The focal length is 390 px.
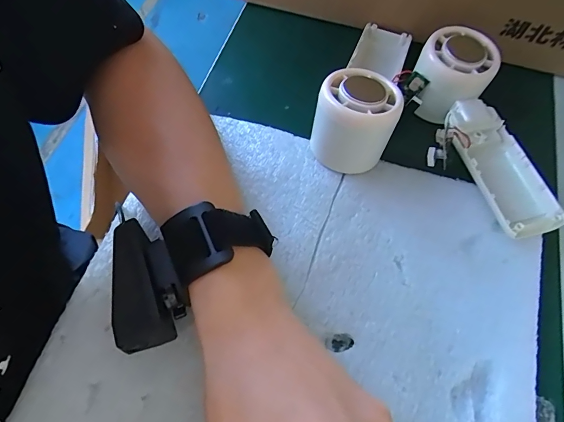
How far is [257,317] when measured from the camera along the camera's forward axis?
0.590 ft

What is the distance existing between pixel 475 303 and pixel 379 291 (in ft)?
0.21

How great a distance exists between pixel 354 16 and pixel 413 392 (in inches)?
13.41

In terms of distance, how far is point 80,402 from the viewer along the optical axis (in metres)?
0.22

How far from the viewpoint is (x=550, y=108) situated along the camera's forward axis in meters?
0.36

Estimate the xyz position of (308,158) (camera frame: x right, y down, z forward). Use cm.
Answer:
(2.0, -4.0, 29.5)

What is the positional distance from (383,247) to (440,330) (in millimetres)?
61

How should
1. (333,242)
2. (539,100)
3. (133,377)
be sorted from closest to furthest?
1. (133,377)
2. (333,242)
3. (539,100)

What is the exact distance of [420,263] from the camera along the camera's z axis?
263 mm

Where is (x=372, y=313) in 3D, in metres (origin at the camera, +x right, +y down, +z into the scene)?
(0.057, 0.065, 0.248)

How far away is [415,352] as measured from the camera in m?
0.24

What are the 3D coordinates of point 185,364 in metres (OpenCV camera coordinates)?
(-0.055, 0.088, 0.227)

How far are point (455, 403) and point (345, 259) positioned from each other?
0.10 metres

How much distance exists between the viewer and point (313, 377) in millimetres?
169

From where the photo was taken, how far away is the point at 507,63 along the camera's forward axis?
0.36 metres

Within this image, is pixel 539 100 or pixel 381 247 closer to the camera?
pixel 381 247

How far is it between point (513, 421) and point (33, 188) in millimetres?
305

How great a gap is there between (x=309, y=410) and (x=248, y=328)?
4.2 cm

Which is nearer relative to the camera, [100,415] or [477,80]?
[100,415]

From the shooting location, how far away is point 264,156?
29.2cm

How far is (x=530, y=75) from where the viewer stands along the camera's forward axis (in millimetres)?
363

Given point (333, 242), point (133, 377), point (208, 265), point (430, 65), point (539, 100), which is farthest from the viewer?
point (539, 100)

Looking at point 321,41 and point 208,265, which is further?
point 321,41
